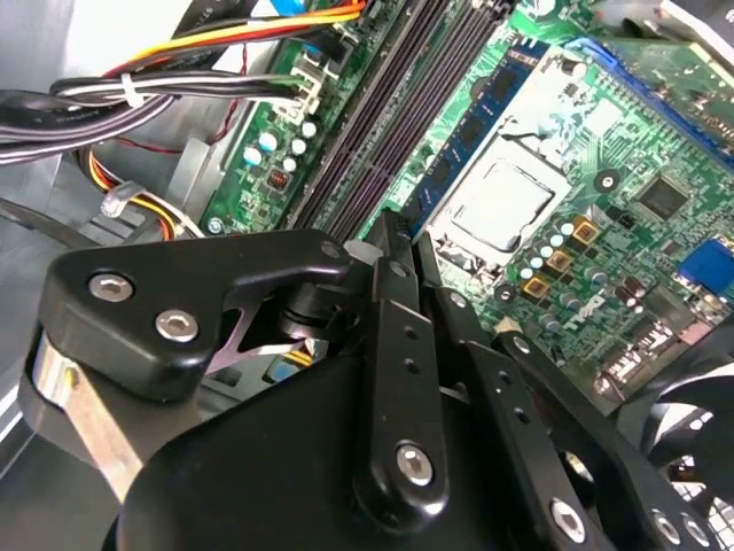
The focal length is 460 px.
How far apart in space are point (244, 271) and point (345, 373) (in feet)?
0.10

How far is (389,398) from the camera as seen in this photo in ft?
0.25

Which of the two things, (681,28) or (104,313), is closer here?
(104,313)

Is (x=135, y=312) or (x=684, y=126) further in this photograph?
(x=684, y=126)

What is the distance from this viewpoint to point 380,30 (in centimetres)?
17.8

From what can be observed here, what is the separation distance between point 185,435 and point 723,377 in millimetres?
216

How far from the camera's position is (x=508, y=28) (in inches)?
7.13

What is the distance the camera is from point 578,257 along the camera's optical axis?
0.23 meters

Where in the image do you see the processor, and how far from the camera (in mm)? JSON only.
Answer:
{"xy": [505, 207], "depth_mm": 214}

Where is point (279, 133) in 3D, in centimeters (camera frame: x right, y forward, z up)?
(-3.8, 20.0, 6.1)

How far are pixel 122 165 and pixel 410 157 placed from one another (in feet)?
0.46

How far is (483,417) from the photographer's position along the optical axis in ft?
0.28

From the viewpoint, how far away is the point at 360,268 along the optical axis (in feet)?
0.42

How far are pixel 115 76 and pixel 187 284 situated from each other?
0.314 ft

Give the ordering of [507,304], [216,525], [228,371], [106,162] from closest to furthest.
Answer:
1. [216,525]
2. [106,162]
3. [507,304]
4. [228,371]

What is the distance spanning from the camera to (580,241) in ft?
0.75

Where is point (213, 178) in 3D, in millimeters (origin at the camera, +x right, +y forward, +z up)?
(-73, 219, 45)

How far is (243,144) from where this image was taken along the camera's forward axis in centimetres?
20.4
